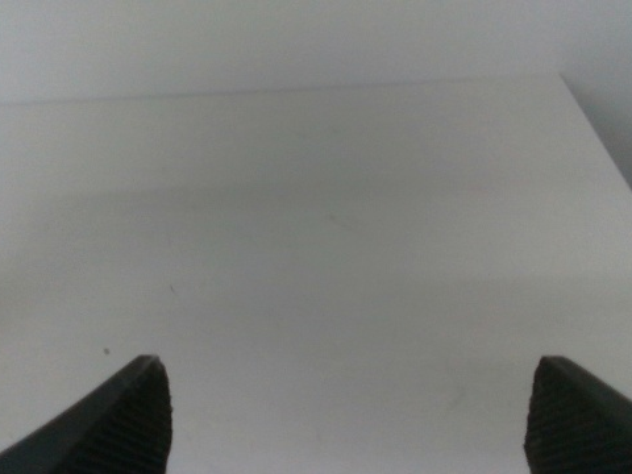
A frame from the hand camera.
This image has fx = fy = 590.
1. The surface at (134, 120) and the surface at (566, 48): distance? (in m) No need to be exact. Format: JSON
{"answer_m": 0.44}
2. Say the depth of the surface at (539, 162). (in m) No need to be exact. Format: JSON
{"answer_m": 0.49}
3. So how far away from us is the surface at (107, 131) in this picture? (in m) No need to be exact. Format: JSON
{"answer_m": 0.59}
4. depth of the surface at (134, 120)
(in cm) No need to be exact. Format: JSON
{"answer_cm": 60}
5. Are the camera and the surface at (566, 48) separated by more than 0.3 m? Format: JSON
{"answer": true}
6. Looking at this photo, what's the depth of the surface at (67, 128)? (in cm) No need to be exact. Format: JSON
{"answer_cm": 60}
